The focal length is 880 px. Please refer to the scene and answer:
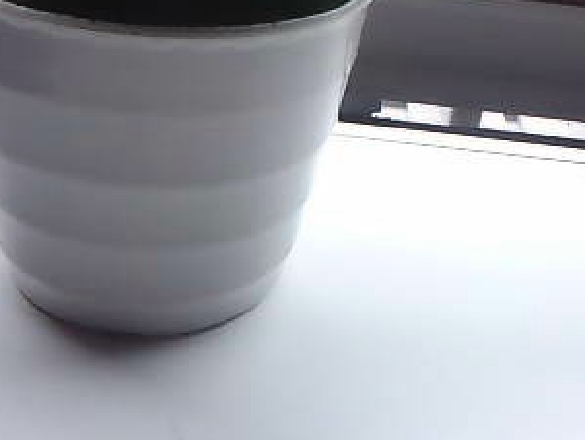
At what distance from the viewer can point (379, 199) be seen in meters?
0.449

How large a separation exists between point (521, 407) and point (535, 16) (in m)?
0.319

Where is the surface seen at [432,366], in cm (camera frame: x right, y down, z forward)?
(5.5, 5.7, 34.8)

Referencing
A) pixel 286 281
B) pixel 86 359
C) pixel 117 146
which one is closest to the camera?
pixel 117 146

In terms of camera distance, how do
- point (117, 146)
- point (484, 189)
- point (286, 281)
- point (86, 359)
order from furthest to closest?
point (484, 189), point (286, 281), point (86, 359), point (117, 146)

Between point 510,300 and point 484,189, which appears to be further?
point 484,189

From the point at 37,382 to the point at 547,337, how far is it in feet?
0.661

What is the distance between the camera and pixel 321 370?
341 millimetres

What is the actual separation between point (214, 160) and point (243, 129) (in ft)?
0.049

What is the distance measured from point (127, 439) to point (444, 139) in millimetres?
276

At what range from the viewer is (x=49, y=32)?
0.261m

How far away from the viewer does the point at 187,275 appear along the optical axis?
32.8cm

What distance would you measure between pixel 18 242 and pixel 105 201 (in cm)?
5.3

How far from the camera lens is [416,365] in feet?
1.143

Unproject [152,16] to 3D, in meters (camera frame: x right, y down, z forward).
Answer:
(-0.049, -0.072, 0.308)

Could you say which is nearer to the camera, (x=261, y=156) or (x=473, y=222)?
(x=261, y=156)

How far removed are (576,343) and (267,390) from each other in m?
0.133

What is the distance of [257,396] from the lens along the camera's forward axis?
0.327 m

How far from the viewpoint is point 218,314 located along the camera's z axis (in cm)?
35.1

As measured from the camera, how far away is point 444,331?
1.204 feet

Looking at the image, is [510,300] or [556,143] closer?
[510,300]

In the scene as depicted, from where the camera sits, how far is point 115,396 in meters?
0.323

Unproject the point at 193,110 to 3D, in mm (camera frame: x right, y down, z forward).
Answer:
(-31, -35, 278)
